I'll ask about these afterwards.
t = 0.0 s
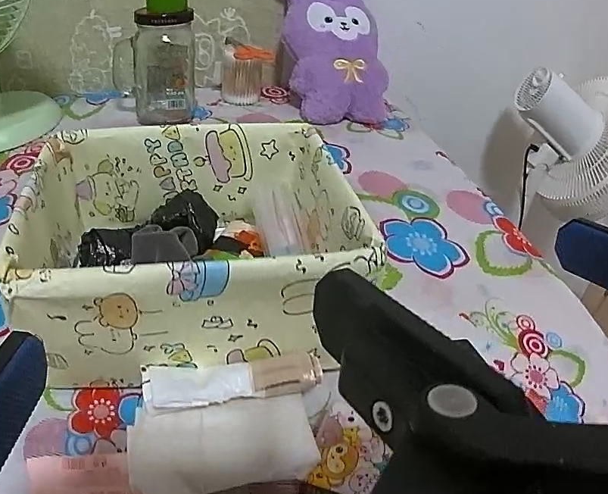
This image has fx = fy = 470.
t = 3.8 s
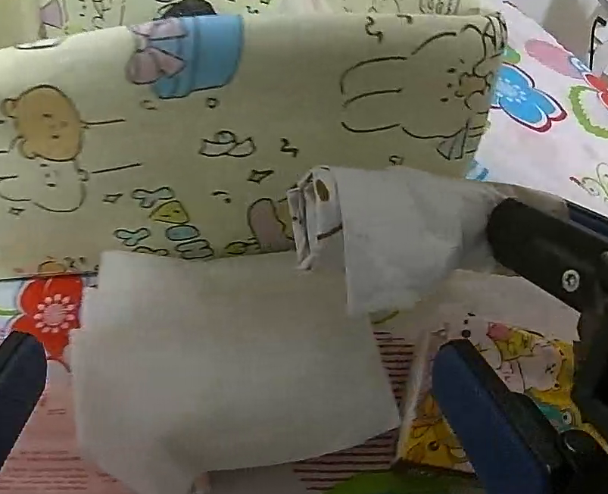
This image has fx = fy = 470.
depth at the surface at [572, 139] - 25.3 centimetres
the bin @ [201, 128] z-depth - 12.0 centimetres
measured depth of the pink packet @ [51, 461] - 11.4 centimetres
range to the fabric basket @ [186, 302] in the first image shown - 21.4 centimetres
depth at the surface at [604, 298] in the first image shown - 118.2 centimetres
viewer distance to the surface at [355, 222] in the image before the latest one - 25.8 centimetres
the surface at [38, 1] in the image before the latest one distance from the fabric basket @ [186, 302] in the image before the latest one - 56.9 centimetres
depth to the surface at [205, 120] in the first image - 56.2 centimetres
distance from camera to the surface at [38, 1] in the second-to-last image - 51.2 centimetres
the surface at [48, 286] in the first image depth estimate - 18.5 centimetres
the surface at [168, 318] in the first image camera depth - 21.7 centimetres
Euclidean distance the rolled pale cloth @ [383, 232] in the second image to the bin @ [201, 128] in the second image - 5.5 centimetres
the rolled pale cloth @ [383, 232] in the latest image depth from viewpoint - 11.0 centimetres
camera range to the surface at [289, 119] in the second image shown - 12.6 centimetres
